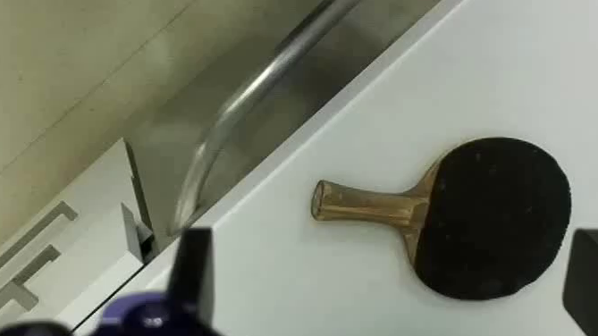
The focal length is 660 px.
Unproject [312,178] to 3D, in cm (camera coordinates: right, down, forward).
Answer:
(1.1, 0.9, 56.2)

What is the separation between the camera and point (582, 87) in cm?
62.8

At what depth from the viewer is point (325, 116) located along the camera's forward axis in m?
0.566

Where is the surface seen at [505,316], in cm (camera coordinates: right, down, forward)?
(20.4, 14.8, 66.0)

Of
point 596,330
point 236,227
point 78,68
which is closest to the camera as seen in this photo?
point 596,330

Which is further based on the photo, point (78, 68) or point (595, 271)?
point (78, 68)

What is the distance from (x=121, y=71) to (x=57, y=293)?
0.912m

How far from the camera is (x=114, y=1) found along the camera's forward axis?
141.2 cm

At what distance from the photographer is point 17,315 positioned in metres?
0.626

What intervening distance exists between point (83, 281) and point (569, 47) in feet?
1.623

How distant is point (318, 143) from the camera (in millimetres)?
557

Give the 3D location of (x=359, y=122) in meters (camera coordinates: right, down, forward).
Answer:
(0.051, -0.038, 0.565)

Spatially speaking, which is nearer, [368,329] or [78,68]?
[368,329]

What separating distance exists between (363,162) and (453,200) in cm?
9.5

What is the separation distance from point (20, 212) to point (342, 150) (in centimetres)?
111.7

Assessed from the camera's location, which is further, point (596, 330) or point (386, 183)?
point (386, 183)

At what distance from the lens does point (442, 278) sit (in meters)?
0.615

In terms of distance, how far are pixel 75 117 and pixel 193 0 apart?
37.2 cm

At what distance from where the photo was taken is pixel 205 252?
0.141m

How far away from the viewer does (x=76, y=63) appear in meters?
1.418

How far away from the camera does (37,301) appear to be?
2.067ft

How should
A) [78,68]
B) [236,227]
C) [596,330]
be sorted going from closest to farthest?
[596,330]
[236,227]
[78,68]

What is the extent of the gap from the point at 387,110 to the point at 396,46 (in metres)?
0.057
